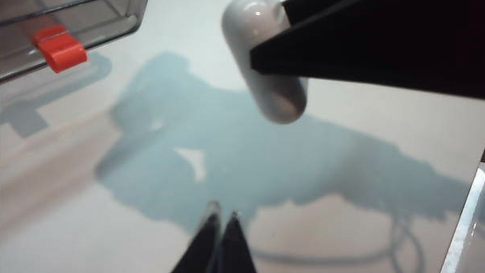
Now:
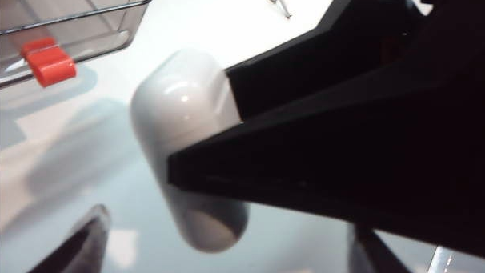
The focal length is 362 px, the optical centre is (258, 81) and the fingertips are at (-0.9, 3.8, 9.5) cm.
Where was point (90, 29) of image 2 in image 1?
[98, 15]
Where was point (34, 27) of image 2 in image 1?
[42, 14]
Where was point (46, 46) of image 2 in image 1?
[56, 33]
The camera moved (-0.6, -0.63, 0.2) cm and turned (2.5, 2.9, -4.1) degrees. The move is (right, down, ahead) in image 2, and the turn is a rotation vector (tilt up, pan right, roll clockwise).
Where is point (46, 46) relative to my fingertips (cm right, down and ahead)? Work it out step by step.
Same point in image 1: (56, 33)
Lens distortion: small, but the point shifts too little to triangulate reliably
Depth ≈ 17.1 cm
Right of the camera = (x - centre x) * depth / focal length = (46 - 258) * 17.1 / 362 = -10.0 cm
Down from the camera = (y - centre y) * depth / focal length = (46 - 81) * 17.1 / 362 = -1.7 cm
Offset = (right, down, depth) - fingertips = (-10.0, -1.7, 17.1) - (-0.9, 3.8, 9.5) = (-9.1, -5.5, 7.6) cm
Between the fingers? no
